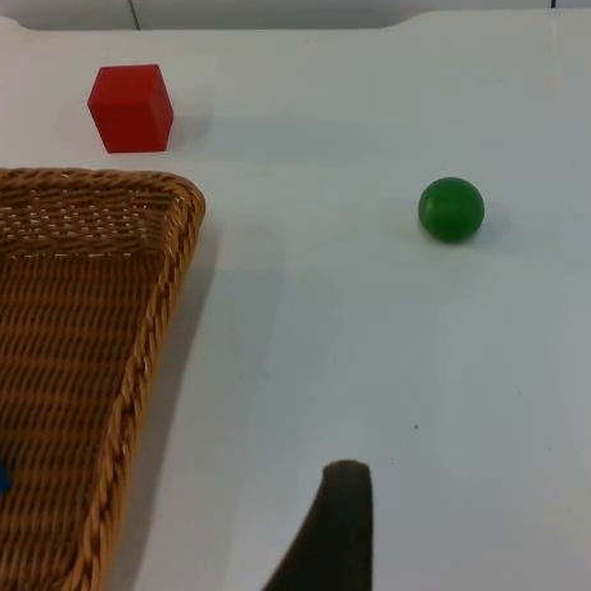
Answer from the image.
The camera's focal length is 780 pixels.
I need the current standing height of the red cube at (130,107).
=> 4.9 centimeters.
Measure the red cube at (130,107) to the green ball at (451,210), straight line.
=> 26.0 centimeters.
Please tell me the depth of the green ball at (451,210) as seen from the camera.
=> 51.3 centimeters.
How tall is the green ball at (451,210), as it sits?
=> 4.0 centimeters.
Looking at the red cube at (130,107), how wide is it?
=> 6.6 centimeters.
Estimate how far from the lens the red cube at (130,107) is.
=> 59.5 centimeters.
